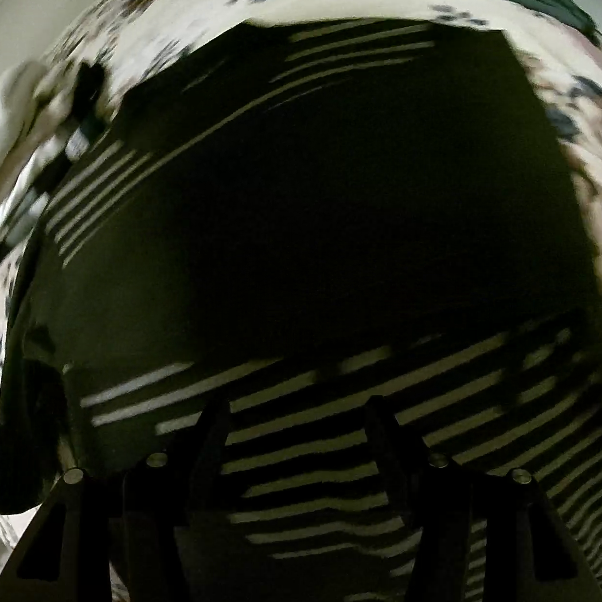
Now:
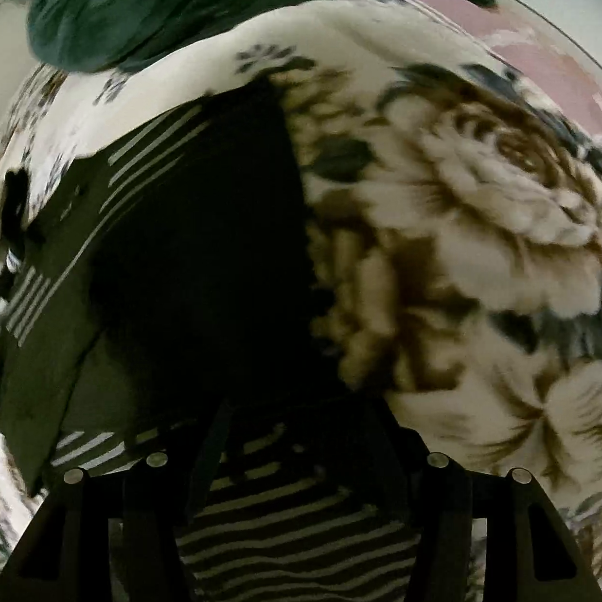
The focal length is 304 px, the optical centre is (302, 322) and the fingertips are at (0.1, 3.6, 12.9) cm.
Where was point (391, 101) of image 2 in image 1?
[577, 96]
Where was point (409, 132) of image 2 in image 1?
[594, 123]
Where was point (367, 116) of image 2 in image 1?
[566, 99]
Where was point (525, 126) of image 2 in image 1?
out of view
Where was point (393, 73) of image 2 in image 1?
[569, 76]
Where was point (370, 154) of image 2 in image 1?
[575, 128]
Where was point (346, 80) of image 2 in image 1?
[542, 66]
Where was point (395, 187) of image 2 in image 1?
[596, 158]
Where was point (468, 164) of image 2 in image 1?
out of view
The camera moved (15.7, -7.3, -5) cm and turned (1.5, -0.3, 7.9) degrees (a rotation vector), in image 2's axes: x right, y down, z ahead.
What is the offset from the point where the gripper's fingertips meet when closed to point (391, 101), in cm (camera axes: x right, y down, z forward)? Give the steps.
Match in image 1: (577, 96)
Lens distortion: too large to triangulate
Depth by eye ≈ 17.8 cm
Right of the camera ≈ 6.8 cm
Down from the camera ≈ -16.8 cm
Offset = (right, down, depth) − fingertips = (6.8, -16.8, 17.8) − (0.1, 3.6, 12.9) = (6.7, -20.4, 4.9) cm
Between the fingers? no
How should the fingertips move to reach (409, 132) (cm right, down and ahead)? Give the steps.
Match in image 1: (594, 123)
Lens distortion: too large to triangulate
Depth by eye ≈ 17.4 cm
Right of the camera ≈ 7.6 cm
Down from the camera ≈ -13.5 cm
Offset = (right, down, depth) − fingertips = (7.6, -13.5, 17.4) − (0.1, 3.6, 12.9) = (7.5, -17.1, 4.5) cm
Between the fingers? no
